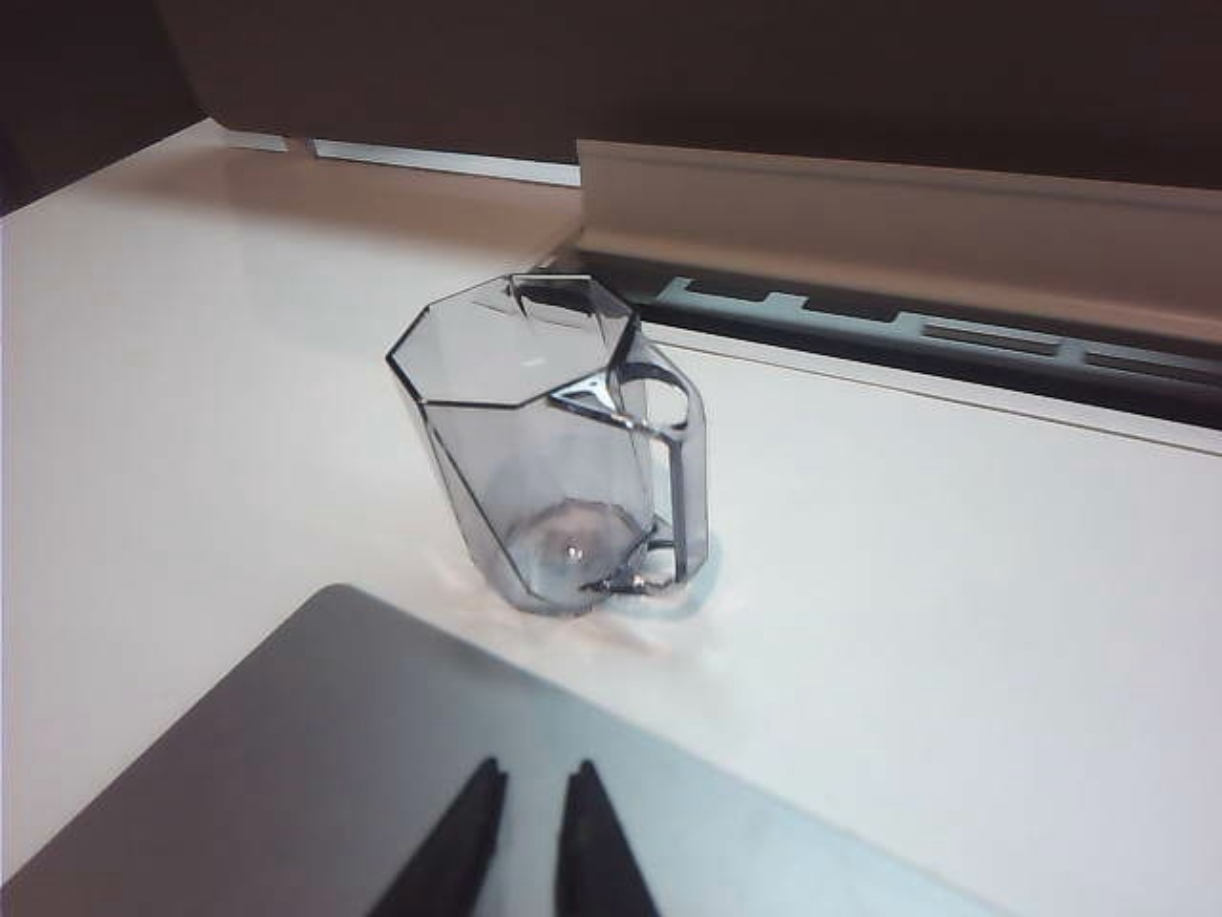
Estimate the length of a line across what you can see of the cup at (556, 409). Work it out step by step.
Real size ~ 12.4 cm
Opposite edges: (499, 277), (637, 594)
Size in the image = sqrt((637 - 499)**2 + (594 - 277)**2) = 346 px
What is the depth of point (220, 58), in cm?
71.3
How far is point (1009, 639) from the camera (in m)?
0.28
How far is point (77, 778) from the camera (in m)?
0.29
